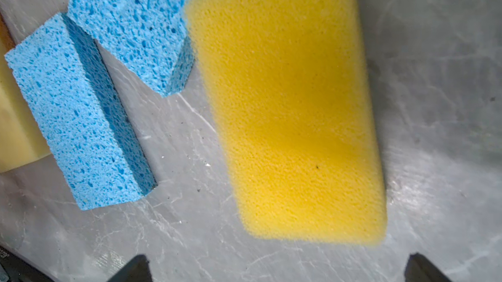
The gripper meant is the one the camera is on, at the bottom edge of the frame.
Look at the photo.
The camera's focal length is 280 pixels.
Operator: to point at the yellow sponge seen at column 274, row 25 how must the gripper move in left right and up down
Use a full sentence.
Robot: For the TCP to aim directly at the yellow sponge seen at column 274, row 25, the required in-plane correction is 0.0 centimeters to the right and 6.5 centimeters up.
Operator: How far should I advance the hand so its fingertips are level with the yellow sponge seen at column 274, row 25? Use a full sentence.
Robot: Along where the gripper points, the separation between its tips and the yellow sponge seen at column 274, row 25 is 4.7 centimeters.
